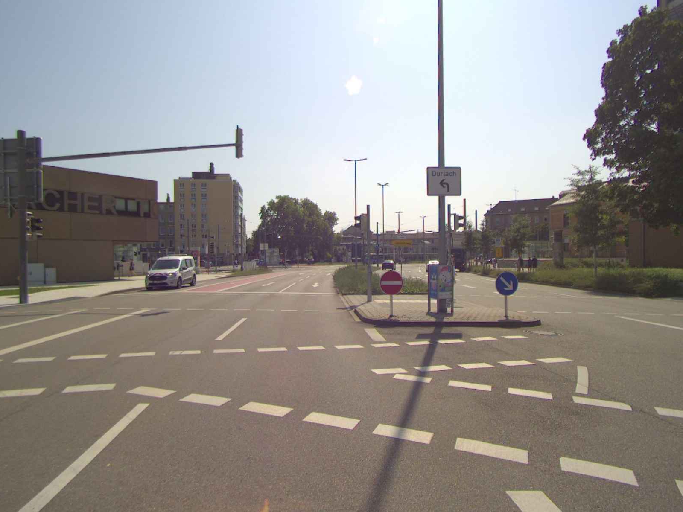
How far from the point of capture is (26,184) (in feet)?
50.3

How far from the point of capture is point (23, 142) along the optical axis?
15.3m

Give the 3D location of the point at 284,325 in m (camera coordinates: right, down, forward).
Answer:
(-1.24, 1.46, 9.08)

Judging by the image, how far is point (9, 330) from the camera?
782 centimetres

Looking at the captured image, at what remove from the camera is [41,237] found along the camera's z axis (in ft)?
86.8

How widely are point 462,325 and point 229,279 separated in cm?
2031

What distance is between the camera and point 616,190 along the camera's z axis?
29182mm

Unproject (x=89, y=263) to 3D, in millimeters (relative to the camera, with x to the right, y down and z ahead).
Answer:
(-17830, 488, 28946)

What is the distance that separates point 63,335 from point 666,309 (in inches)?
647

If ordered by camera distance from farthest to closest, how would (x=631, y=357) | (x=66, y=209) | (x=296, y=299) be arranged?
1. (x=66, y=209)
2. (x=296, y=299)
3. (x=631, y=357)

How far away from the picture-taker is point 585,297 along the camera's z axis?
58.3 ft

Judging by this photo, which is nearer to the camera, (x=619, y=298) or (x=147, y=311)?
(x=147, y=311)

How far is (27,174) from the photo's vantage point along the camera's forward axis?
15.4m

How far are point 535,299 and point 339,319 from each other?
931cm

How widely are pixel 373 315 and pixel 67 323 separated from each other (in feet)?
22.5

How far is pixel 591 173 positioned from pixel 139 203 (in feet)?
101

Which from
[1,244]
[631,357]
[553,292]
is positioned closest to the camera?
[631,357]

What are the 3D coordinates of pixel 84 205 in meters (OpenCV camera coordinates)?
(-17.99, -3.36, 28.63)

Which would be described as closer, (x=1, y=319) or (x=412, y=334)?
(x=412, y=334)

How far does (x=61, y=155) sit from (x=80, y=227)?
1568 cm

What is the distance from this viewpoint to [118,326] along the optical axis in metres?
8.55

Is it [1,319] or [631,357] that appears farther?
[1,319]

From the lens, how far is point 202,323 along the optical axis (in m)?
9.25
